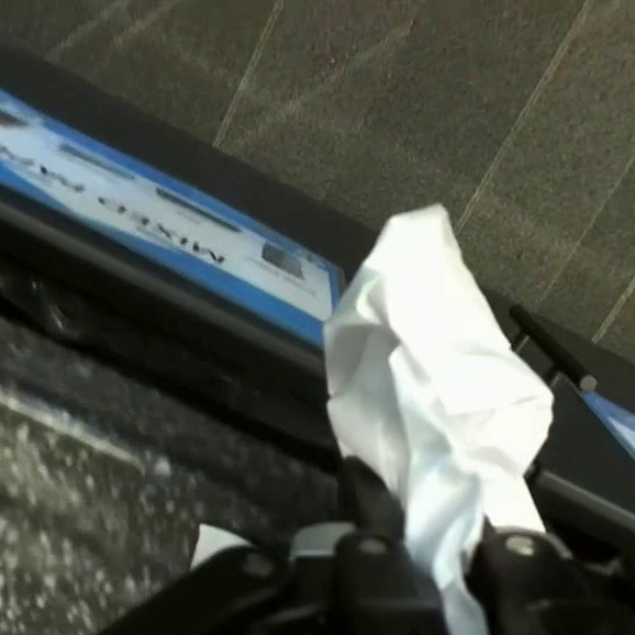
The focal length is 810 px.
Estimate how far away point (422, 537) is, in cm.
14.3
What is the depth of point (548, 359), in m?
0.504
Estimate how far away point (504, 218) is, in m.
0.976
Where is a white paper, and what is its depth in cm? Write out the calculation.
Pixel: (438, 399)
Opposite edges: (387, 485), (550, 395)
Apparent span = sqrt((550 - 387)**2 + (485 - 395)**2) = 186 px
Actual span ~ 3.4 cm
Distance from the camera = focal length * actual span / apparent span = 810 * 3.4 / 186 = 14.8 cm
